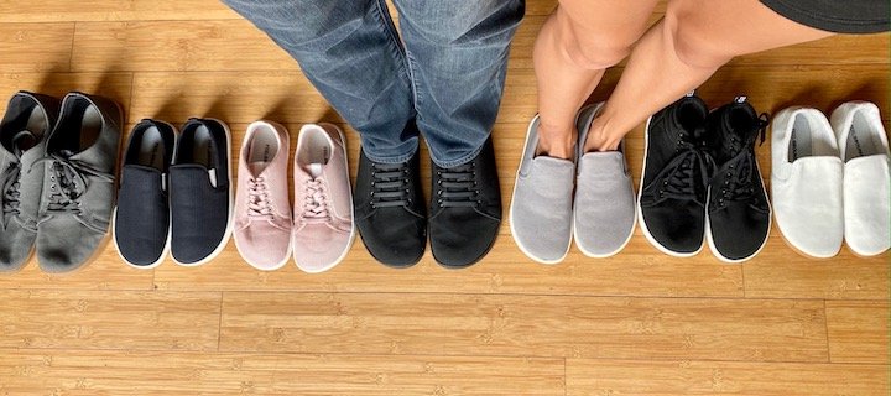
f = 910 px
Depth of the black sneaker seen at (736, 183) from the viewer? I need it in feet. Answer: 4.7
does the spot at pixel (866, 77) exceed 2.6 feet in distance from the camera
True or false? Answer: true
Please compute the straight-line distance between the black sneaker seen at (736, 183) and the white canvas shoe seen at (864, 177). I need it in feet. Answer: 0.7
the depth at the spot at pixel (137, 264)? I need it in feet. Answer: 5.0
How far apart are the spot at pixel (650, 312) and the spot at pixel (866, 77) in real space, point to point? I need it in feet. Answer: 1.8
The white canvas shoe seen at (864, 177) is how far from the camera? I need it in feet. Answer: 4.7
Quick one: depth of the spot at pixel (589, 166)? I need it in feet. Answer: 4.7
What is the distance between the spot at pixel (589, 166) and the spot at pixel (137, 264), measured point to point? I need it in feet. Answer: 2.5
